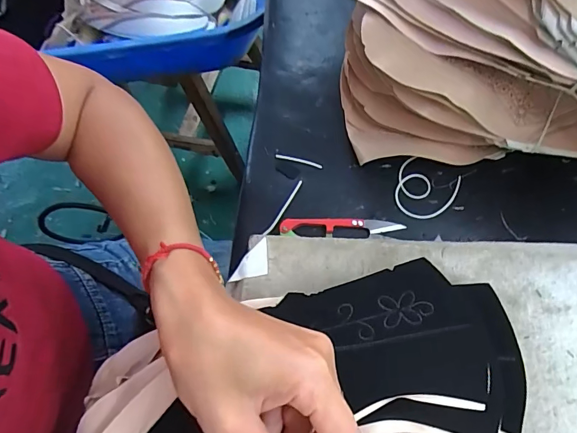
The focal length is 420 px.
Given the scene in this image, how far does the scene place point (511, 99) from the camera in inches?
12.17

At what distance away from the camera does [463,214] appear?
1.155 ft

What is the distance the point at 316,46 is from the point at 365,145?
0.388ft

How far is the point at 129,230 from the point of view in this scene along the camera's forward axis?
27.3 cm

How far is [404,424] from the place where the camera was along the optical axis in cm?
23.4

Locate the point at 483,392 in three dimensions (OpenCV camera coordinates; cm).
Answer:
(12.1, 10.9, 23.7)

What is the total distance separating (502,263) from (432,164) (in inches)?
4.17

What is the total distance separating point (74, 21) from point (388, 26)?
524 mm

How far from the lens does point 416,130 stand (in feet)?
1.175

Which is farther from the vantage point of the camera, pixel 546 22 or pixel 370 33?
pixel 370 33

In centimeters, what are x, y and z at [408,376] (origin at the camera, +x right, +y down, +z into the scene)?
(7.3, 9.6, 23.8)

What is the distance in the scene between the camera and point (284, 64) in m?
0.415

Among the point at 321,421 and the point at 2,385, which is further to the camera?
the point at 2,385

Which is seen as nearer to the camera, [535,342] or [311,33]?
[535,342]

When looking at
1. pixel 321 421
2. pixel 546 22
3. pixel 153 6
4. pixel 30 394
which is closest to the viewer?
pixel 321 421

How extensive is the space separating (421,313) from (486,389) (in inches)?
2.39

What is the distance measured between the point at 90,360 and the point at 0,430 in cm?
12.5

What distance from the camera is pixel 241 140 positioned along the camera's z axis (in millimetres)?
1274

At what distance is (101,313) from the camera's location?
409 millimetres

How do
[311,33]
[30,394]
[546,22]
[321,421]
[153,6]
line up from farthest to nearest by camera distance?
[153,6] > [311,33] > [30,394] > [546,22] > [321,421]

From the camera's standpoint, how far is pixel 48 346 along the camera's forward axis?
342 mm

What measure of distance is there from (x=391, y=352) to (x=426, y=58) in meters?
0.205

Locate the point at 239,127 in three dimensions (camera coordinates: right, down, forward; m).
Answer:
(-0.129, -0.247, 1.265)
